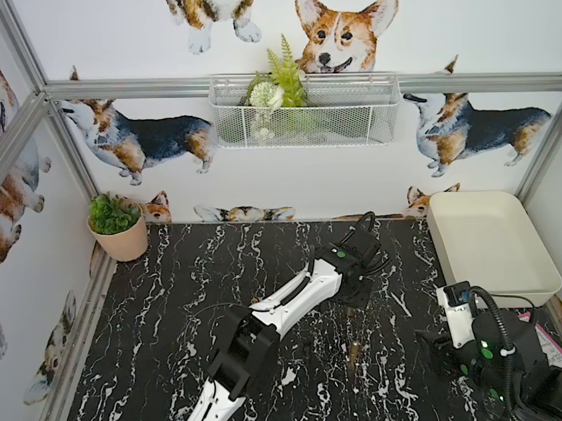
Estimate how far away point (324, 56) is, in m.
0.91
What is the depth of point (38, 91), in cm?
91.5
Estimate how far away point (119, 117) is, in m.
1.01
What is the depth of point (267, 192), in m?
1.22
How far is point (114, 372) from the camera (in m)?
0.94
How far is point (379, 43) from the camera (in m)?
0.90
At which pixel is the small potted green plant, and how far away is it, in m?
(118, 224), 1.052 m
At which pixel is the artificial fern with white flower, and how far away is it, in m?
(281, 85), 0.834 m
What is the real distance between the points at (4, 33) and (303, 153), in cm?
67.2
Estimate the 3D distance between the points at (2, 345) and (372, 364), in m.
0.74
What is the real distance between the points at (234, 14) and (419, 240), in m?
0.73
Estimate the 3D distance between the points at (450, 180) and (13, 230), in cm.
105.2
